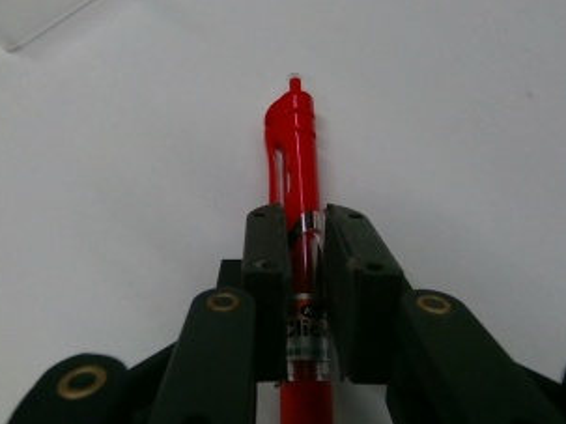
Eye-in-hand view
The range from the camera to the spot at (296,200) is 97 mm.
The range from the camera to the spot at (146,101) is 144 mm.
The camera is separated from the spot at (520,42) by 164 mm.
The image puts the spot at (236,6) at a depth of 169 mm.
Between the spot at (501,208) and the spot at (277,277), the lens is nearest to the spot at (277,277).
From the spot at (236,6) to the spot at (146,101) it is 61 mm.
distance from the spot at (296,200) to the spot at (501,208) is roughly 72 mm
